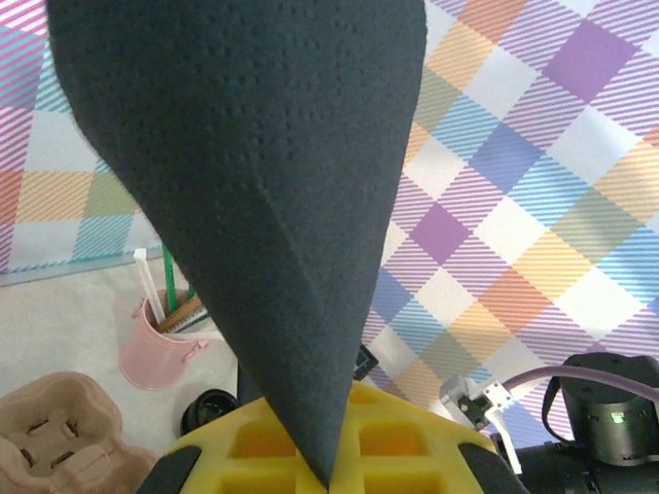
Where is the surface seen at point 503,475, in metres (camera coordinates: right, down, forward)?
(0.025, 0.031, 0.055)

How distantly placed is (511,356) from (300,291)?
776 millimetres

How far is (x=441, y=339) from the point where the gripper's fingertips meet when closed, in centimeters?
75.4

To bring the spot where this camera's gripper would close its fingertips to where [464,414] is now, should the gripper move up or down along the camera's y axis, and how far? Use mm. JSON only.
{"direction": "down", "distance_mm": 105}

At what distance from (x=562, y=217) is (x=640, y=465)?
43.7cm

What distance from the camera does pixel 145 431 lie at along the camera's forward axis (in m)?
0.516

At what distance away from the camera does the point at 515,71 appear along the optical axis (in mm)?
657

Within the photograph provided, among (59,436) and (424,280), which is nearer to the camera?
(59,436)

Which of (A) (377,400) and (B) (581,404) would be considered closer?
(A) (377,400)

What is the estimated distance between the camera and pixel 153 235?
76.8 centimetres

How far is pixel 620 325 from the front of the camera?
24.55 inches

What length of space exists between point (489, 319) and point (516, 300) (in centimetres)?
6.2

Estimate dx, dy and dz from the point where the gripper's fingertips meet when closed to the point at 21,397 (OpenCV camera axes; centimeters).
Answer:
(-30.0, 11.3, 30.3)

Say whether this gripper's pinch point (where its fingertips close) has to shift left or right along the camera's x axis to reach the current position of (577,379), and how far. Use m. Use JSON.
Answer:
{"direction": "right", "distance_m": 0.193}

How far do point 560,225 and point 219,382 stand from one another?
0.599m

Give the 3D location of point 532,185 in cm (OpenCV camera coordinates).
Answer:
(34.7, -10.4, 66.6)

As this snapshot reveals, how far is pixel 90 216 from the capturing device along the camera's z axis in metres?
0.631

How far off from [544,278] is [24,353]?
775 mm

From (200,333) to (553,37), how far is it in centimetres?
68.4

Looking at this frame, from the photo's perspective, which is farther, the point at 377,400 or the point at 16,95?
the point at 16,95

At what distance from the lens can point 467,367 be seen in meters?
0.774

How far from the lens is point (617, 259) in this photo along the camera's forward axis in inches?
24.13

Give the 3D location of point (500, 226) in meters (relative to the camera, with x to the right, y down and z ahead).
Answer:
(0.310, -0.037, 0.704)

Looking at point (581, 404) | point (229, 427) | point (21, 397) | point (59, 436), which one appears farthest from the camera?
point (59, 436)

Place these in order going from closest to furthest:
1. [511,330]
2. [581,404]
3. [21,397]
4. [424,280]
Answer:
[581,404] < [21,397] < [511,330] < [424,280]

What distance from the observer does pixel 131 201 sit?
670 millimetres

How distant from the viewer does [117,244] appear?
716mm
